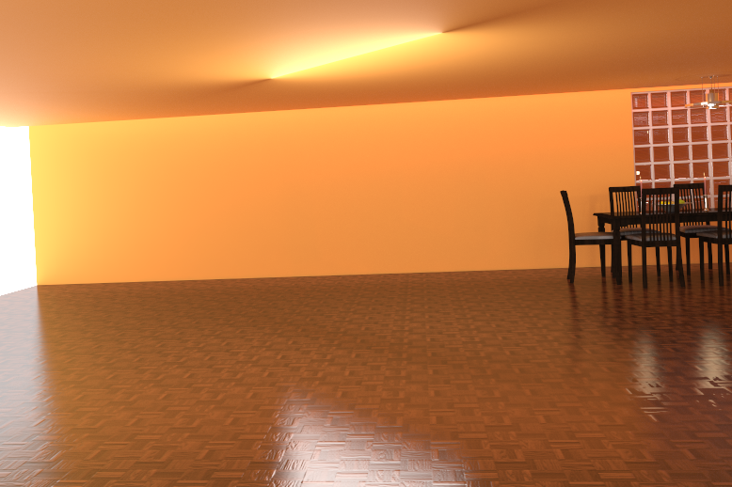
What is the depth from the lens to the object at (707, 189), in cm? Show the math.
Edge pixels: (706, 172), (709, 208)
Real size parallel to the image plane ≈ 30.3 cm
Size in the image = √((709 - 706)² + (208 - 172)²) = 36 px
Focal length ≈ 830 px
Distance = focal length × real size / size in the image = 830 × 30.3 / 36 = 698.6 cm
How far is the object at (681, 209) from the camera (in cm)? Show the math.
Edge pixels: (651, 209), (698, 209)
Real size parallel to the image plane ≈ 40.3 cm
Size in the image = 698 - 651 = 47 px
Distance = focal length × real size / size in the image = 830 × 40.3 / 47 = 711.7 cm
